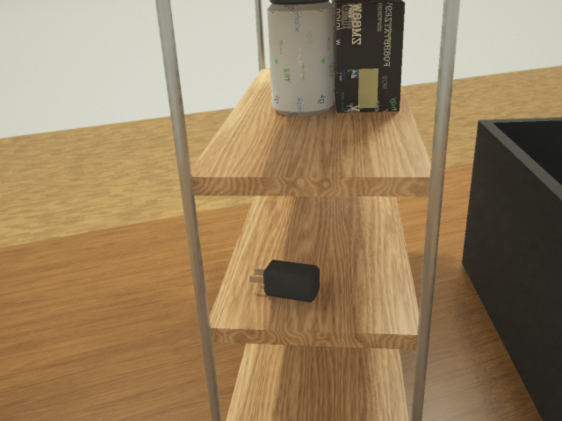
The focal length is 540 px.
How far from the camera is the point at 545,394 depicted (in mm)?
532

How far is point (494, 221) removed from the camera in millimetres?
665

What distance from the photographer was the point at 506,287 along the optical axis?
63.2cm

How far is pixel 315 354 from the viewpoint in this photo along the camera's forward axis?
2.039ft

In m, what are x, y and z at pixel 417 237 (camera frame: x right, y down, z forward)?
(0.224, 0.044, 0.891)

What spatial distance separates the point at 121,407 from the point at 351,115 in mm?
390

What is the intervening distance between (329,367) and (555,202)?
0.287 metres

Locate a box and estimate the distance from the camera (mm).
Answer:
[368, 54], 507 mm

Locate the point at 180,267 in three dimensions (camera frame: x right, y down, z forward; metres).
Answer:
(-0.155, 0.087, 0.839)

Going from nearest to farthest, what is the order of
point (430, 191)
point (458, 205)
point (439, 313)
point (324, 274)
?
1. point (430, 191)
2. point (324, 274)
3. point (439, 313)
4. point (458, 205)

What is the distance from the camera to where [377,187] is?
38.4 centimetres

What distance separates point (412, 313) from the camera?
460 mm

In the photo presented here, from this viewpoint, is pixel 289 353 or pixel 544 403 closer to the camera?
pixel 544 403

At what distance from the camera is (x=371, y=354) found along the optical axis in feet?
2.025

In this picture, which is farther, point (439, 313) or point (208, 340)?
point (439, 313)

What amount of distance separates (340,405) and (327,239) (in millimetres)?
171

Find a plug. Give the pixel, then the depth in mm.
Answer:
(289,280), 474 mm

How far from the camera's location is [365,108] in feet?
1.735

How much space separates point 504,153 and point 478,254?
16.6 cm
